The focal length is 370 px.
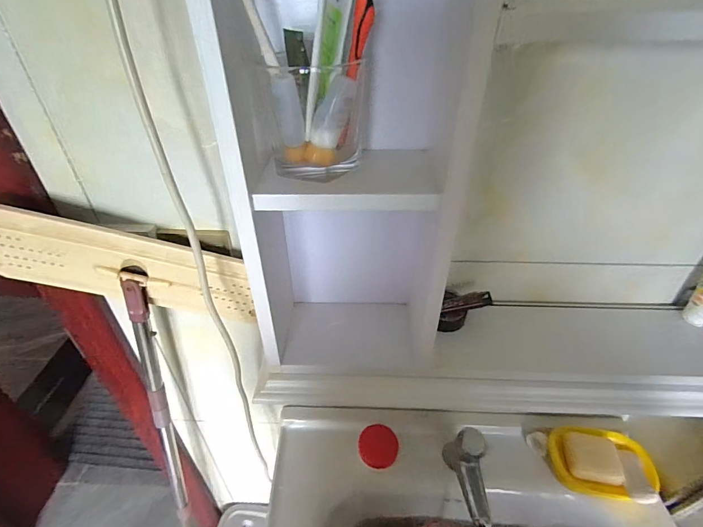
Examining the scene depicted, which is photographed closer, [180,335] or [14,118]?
[14,118]

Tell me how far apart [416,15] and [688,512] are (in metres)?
0.749

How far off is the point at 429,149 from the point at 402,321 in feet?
0.765

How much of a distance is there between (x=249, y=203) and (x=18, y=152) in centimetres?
29.7

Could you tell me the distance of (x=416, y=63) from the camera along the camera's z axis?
0.321m

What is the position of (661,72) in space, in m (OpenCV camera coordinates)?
(0.292, -0.181, 0.353)

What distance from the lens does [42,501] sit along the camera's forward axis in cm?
129.4

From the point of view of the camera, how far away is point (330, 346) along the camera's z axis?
1.526 feet

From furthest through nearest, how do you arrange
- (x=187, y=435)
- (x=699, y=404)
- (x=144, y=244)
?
1. (x=187, y=435)
2. (x=699, y=404)
3. (x=144, y=244)

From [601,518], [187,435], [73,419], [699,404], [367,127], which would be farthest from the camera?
[73,419]

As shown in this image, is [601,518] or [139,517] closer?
[601,518]

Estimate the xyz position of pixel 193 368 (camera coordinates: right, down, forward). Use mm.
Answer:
(-273, 178, 625)

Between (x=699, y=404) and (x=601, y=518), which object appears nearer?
(x=699, y=404)

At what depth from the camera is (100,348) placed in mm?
564

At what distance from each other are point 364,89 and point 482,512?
55.7 centimetres

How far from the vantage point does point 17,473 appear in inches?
49.06

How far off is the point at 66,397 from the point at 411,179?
1932 millimetres

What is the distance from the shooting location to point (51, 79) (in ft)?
1.123

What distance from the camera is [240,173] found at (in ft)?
0.892

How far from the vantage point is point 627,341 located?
0.511 meters

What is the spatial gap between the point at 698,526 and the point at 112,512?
62.94 inches

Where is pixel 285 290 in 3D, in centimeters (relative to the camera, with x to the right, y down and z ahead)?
(-8.8, 3.4, 48.0)

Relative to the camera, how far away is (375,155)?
355 mm
